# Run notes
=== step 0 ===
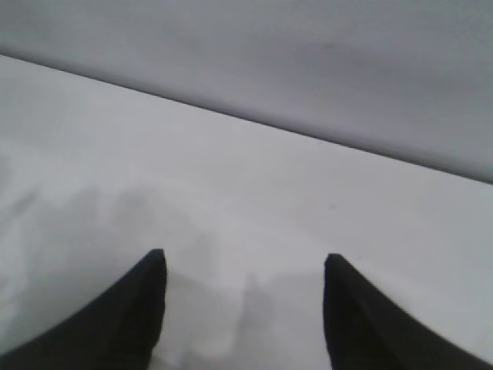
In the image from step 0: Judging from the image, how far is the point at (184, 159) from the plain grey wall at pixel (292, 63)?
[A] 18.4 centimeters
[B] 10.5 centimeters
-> B
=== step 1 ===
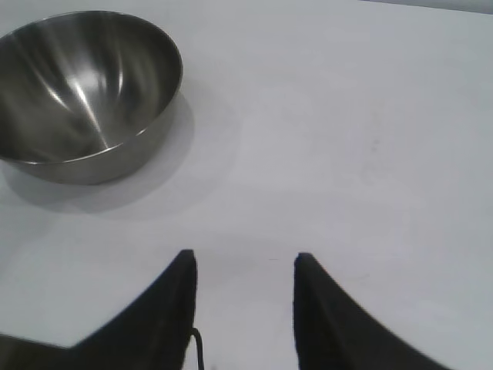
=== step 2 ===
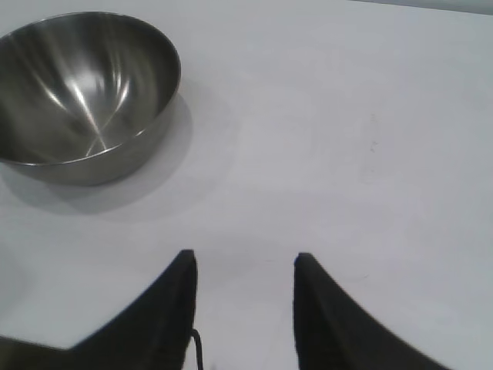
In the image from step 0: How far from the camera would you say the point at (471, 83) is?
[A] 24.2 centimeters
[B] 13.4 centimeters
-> A
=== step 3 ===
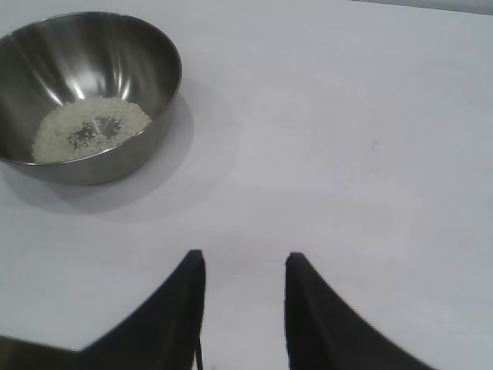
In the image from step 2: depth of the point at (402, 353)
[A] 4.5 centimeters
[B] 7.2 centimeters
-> B
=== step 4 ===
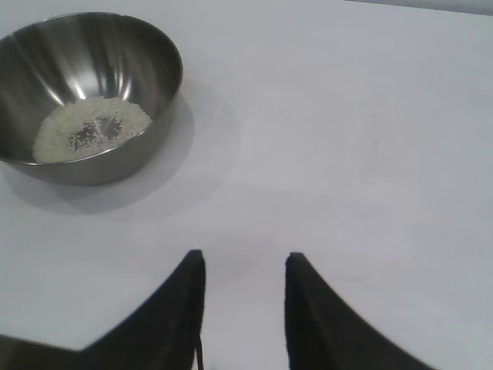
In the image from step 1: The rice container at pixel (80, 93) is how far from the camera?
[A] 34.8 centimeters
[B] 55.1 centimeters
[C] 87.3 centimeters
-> A
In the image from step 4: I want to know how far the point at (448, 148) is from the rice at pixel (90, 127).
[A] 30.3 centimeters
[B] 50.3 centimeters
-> A
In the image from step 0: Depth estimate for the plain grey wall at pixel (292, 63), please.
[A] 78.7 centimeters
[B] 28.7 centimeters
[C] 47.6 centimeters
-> B
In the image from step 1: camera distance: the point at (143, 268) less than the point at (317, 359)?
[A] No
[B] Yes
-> A
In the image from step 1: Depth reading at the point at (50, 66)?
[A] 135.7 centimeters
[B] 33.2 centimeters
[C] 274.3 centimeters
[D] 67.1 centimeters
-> B
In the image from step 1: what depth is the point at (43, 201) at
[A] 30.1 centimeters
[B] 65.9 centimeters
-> A
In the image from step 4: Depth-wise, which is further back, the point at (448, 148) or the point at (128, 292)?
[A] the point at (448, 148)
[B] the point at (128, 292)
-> A
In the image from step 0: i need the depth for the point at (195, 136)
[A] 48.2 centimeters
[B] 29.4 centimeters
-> B
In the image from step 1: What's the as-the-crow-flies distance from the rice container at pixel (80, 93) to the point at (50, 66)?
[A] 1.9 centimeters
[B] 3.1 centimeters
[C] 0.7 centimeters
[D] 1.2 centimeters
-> B
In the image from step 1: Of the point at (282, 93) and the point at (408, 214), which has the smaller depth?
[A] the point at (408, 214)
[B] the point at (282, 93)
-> A
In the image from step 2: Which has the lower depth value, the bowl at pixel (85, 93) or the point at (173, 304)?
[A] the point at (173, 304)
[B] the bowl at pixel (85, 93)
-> A
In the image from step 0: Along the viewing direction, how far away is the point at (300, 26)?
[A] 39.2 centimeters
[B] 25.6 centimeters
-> B
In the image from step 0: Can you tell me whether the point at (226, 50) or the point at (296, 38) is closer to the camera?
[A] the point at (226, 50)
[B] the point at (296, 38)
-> B
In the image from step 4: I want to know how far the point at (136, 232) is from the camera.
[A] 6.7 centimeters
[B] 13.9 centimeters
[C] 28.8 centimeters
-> C
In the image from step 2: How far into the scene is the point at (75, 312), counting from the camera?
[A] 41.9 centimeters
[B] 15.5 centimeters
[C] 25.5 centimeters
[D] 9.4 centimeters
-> C
